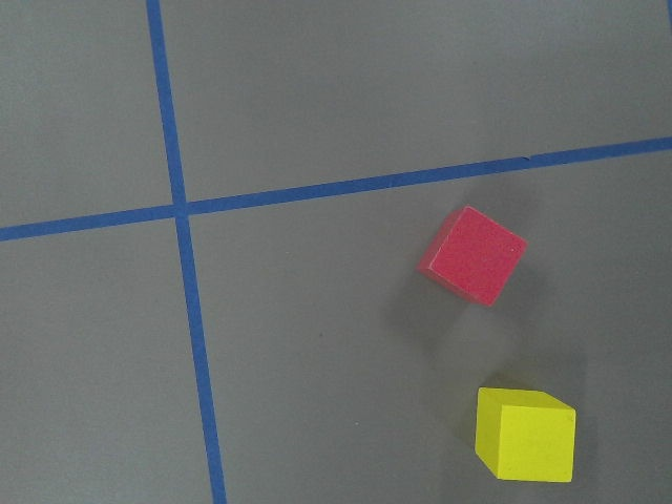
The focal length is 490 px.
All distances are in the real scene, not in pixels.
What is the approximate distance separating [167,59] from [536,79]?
0.284 metres

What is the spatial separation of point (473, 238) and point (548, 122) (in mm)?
128

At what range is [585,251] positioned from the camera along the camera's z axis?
1.237 feet

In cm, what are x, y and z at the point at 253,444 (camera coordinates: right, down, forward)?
(-6.2, 14.4, 36.9)

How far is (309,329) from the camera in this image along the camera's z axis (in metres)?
0.371

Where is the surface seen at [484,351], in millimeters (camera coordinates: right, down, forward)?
(114, 75, 374)

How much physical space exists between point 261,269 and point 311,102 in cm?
13.3

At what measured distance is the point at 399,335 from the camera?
372 millimetres

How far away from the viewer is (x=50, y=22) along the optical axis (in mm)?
369

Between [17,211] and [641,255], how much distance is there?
47.9 cm

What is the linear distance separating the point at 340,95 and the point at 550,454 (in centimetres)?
29.6

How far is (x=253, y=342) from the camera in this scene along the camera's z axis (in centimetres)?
37.0

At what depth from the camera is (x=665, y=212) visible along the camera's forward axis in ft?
1.245

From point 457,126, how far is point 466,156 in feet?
0.081

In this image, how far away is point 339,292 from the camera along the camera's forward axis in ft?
1.220

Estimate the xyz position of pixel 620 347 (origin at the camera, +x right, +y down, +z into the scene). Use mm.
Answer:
(220, 72, 376)

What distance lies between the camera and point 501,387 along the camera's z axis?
0.374 metres

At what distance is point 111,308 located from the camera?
0.368 m
